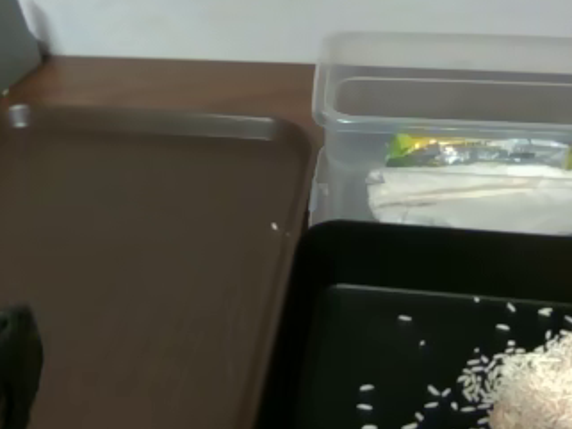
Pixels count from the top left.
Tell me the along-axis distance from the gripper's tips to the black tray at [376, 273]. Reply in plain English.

The forward distance from the fingertips along the gripper's pointing direction to the black tray at [376, 273] is 8in.

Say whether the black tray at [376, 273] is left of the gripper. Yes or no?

No.

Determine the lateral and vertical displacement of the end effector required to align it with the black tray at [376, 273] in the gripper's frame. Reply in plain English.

The alignment correction needed for the black tray at [376, 273] in the end effector's frame is 1in to the right and 5in down.

